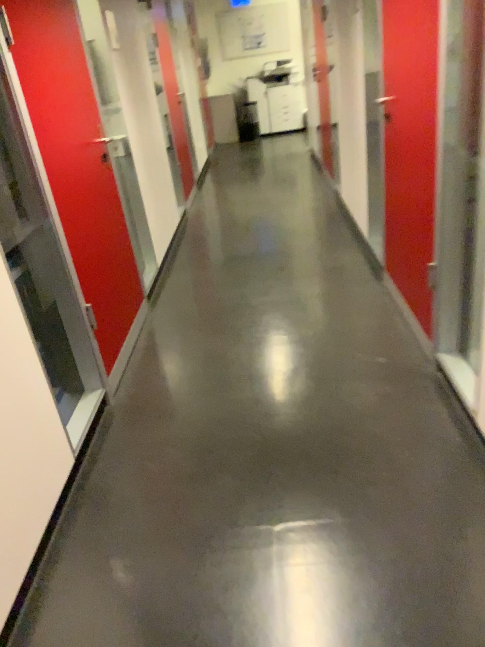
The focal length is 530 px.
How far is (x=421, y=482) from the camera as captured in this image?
1.79 m

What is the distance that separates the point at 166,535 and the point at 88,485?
0.43 m

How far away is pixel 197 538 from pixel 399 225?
1896 millimetres

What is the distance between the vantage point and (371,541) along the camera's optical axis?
1619 millimetres

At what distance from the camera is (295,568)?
1570mm

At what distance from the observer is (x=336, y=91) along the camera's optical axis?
182 inches

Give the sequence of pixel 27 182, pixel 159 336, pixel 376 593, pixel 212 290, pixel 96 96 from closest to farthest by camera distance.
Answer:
pixel 376 593, pixel 27 182, pixel 96 96, pixel 159 336, pixel 212 290

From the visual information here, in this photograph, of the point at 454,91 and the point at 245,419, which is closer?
the point at 454,91

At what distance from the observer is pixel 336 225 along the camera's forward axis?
4398 millimetres

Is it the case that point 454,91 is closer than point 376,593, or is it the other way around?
point 376,593

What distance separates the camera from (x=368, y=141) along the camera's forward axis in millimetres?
3545

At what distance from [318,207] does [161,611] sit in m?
4.00

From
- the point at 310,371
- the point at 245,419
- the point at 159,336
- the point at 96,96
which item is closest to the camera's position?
the point at 245,419

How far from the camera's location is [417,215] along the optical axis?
2.49m

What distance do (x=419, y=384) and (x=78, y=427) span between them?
143 cm

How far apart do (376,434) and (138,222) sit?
2067 mm

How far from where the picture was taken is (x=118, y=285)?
107 inches

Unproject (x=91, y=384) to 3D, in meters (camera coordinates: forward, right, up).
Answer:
(2.38, -0.67, -0.30)

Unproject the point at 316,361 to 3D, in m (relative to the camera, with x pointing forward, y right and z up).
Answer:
(2.58, 0.36, -0.22)

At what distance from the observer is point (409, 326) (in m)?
2.75

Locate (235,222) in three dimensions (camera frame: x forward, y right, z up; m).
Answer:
(4.81, -0.06, 0.85)

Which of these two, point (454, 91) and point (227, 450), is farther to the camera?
point (227, 450)

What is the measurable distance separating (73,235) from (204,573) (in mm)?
1383
